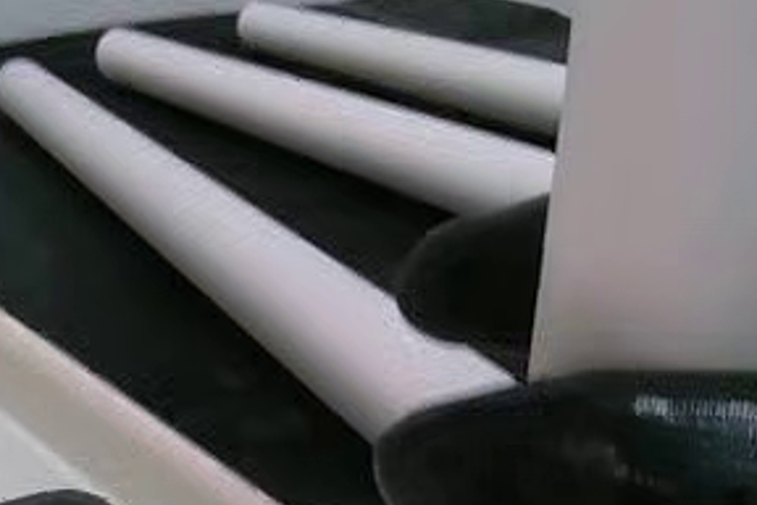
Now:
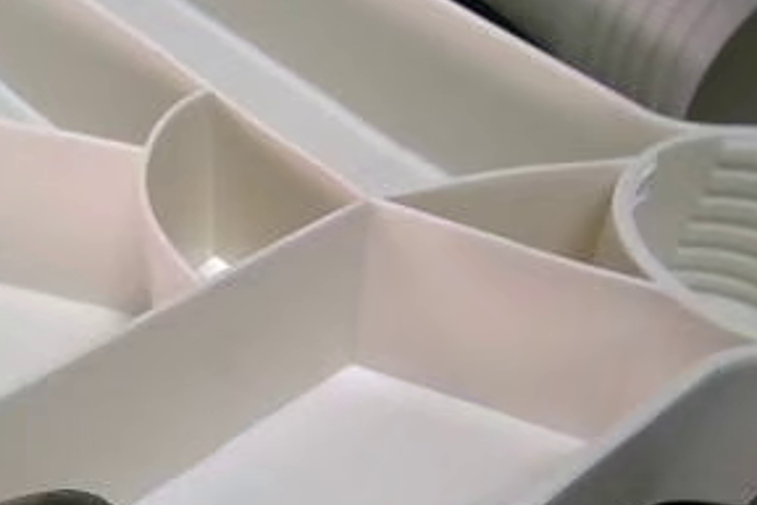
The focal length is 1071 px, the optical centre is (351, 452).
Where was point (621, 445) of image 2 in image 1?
out of view
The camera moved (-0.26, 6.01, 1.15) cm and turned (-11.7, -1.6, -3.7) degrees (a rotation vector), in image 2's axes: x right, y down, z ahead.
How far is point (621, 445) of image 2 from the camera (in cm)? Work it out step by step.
Match in image 1: out of view, so can't triangulate
Estimated depth ≈ 12.7 cm
